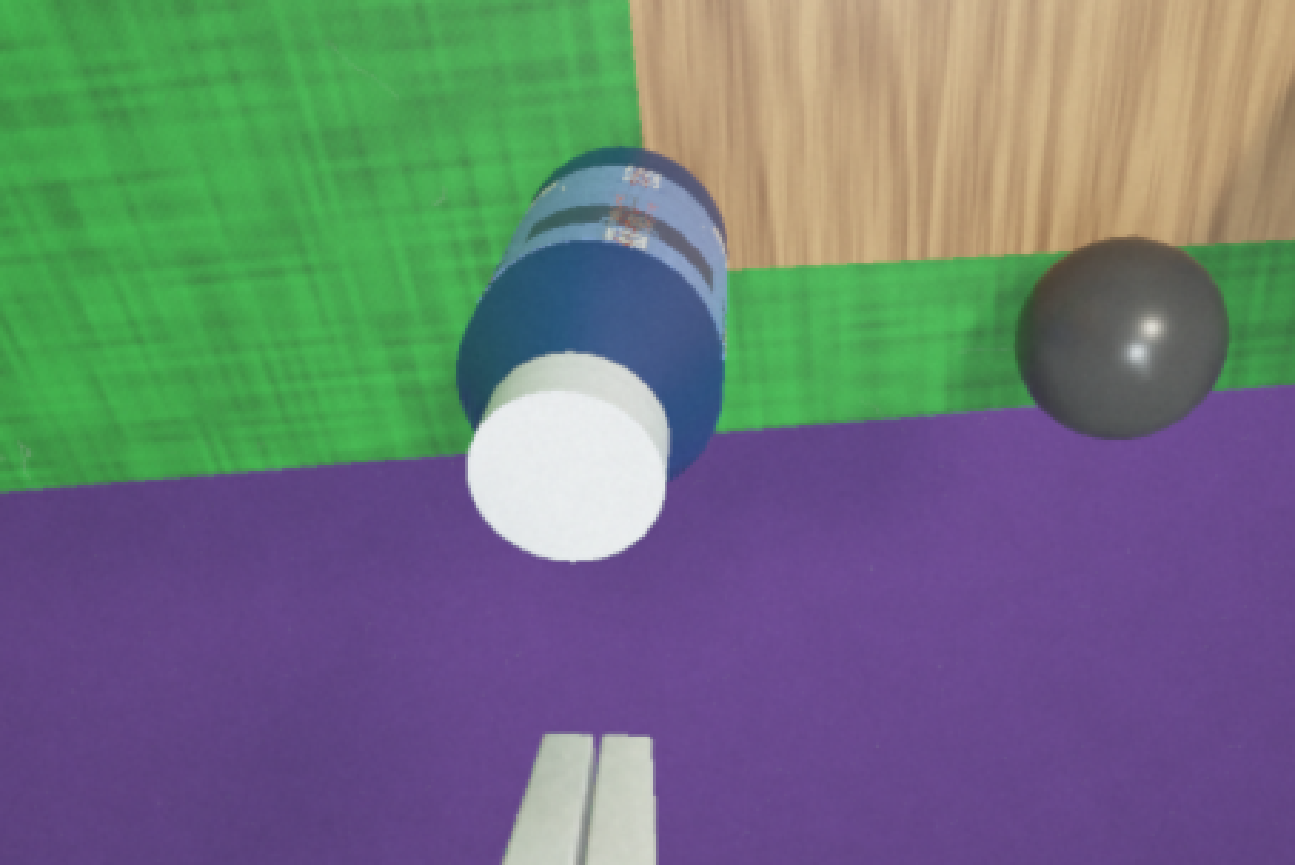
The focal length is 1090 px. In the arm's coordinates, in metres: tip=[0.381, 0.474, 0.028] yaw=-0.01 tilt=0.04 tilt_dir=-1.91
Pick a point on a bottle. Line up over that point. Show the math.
Bottle: pixel (597, 355)
Spot straight below the gripper: (646, 479)
Error right in the picture ≈ -0.009 m
Error up in the picture ≈ 0.013 m
Picture right, in the arm's axes = (cos(yaw), sin(yaw)) = (cos(-0.01), sin(-0.01)) = (1.000, -0.010)
Picture up, in the arm's axes = (-sin(yaw), cos(yaw)) = (0.010, 1.000)
Move = error right * picture right + error up * picture up = -0.009 * (1.000, -0.010) + 0.013 * (0.010, 1.000) = (-0.009, 0.013) m
Target = tip + move = (0.381, 0.474) + (-0.009, 0.013) = (0.372, 0.487) m
Distance to move = sqrt((-0.009)^2 + 0.013^2) = 0.016 m
Lined up before moving (within 0.02 m)? 0.016 < 0.02, so yes
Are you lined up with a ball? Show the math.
Ball: pixel (1122, 338)
Spot straight below the gripper: (646, 479)
Error right in the picture ≈ 0.089 m
Error up in the picture ≈ -0.001 m
Picture right, in the arm's axes = (cos(yaw), sin(yaw)) = (cos(-0.01), sin(-0.01)) = (1.000, -0.010)
Picture up, in the arm's axes = (-sin(yaw), cos(yaw)) = (0.010, 1.000)
Move = error right * picture right + error up * picture up = 0.089 * (1.000, -0.010) + (-0.001) * (0.010, 1.000) = (0.089, -0.002) m
Target = tip + move = (0.381, 0.474) + (0.089, -0.002) = (0.470, 0.472) m
Distance to move = sqrt(0.089^2 + (-0.002)^2) = 0.089 m
Lined up (within 0.02 m)? 0.089 >= 0.02, so no
